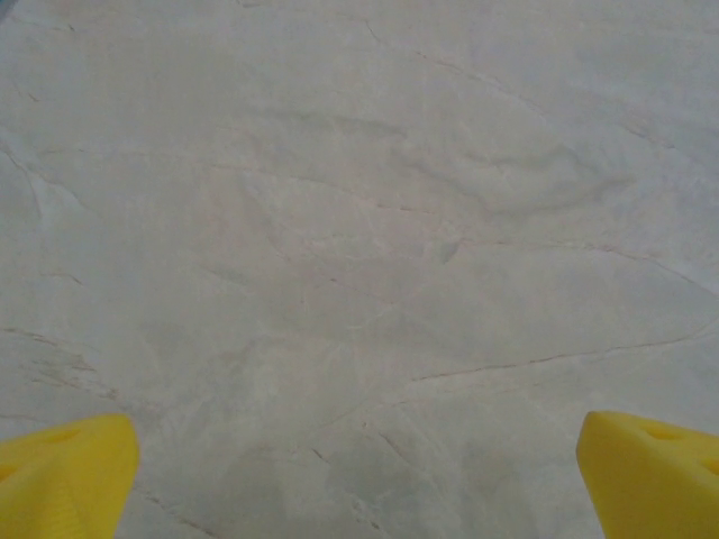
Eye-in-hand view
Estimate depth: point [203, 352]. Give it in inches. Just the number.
6.4

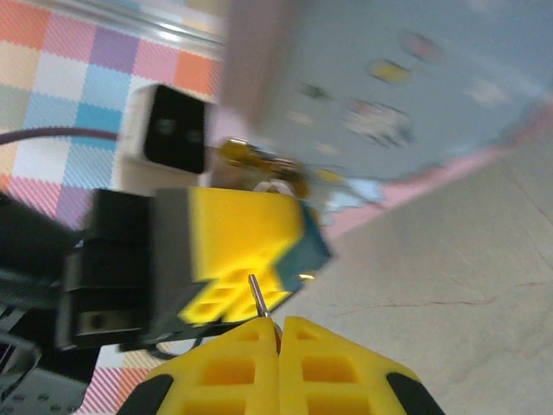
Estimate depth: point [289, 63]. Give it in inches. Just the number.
3.0

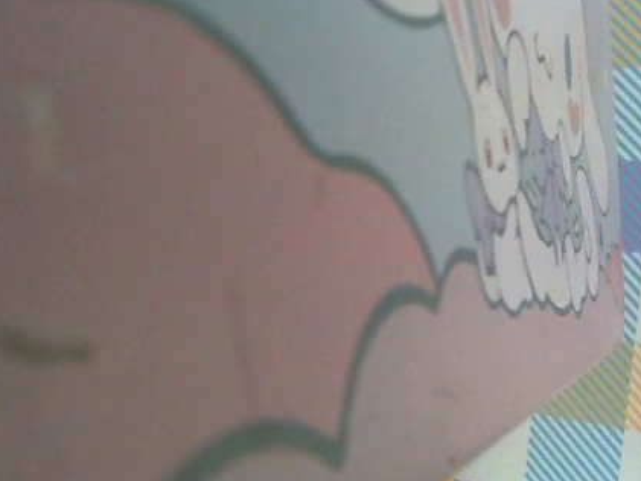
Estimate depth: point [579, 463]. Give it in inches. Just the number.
23.5

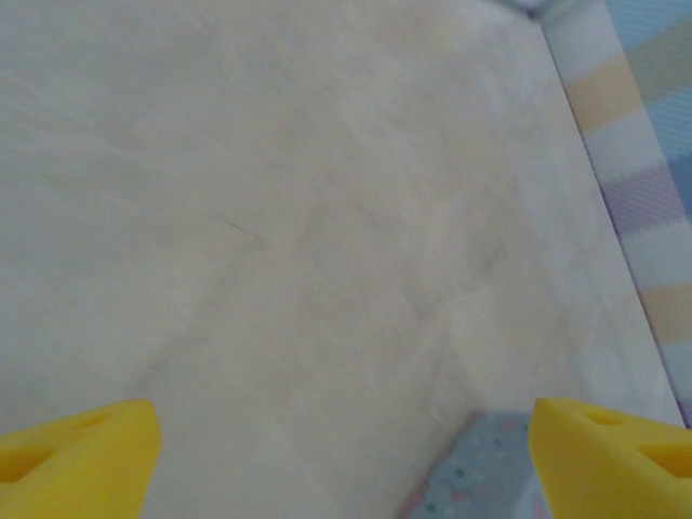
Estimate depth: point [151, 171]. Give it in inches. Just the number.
8.9

